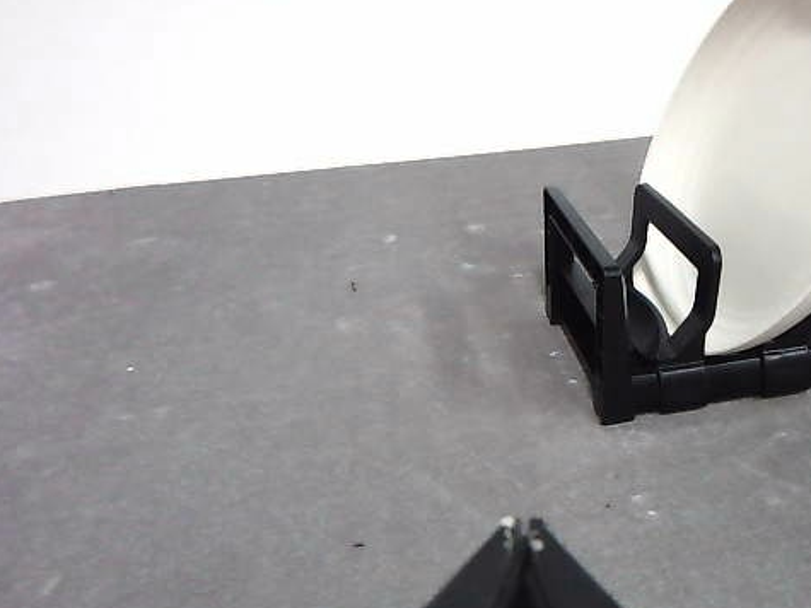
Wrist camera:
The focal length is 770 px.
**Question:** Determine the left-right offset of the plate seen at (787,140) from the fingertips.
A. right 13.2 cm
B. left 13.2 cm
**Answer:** A

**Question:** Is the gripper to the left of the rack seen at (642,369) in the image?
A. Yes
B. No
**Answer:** A

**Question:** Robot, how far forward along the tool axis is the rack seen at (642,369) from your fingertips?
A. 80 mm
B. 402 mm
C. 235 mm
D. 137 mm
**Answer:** C

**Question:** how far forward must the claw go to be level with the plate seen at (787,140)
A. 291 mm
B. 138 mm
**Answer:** A

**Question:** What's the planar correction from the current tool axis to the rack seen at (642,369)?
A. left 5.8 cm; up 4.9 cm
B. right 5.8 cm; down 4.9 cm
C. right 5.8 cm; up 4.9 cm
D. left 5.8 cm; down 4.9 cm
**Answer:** B

